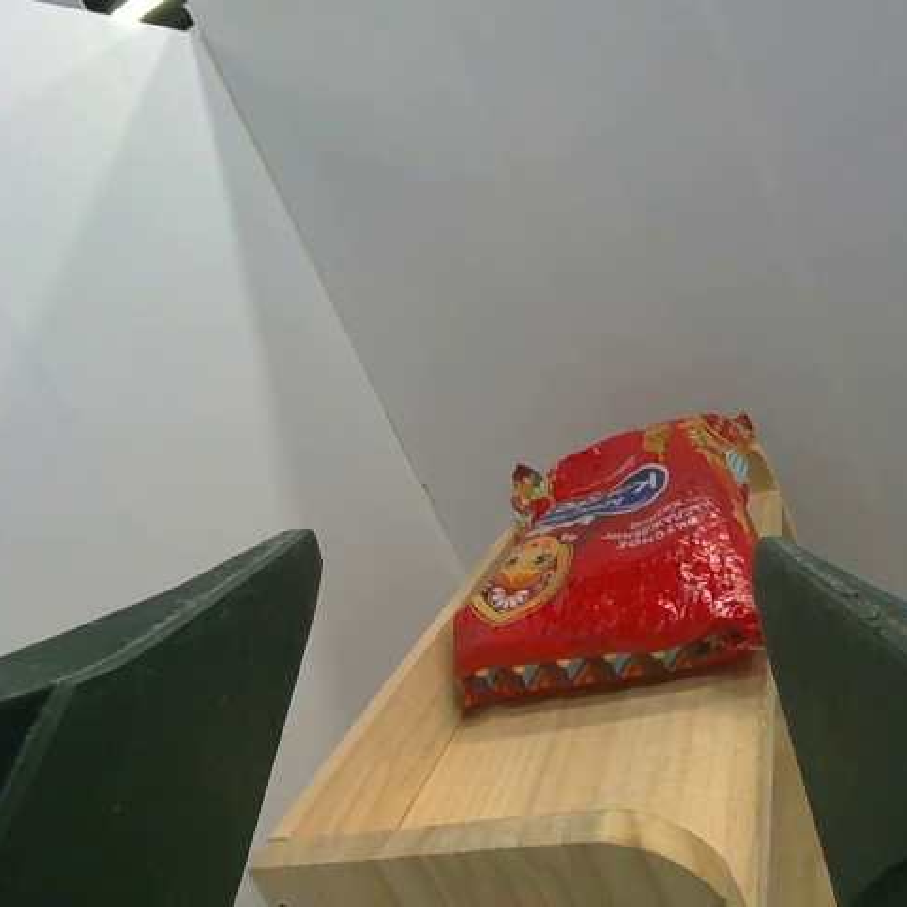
Query: Tell me the gap between the fingertips and the red crisp packet located at (624, 581). In inches, please.
Result: 10.3
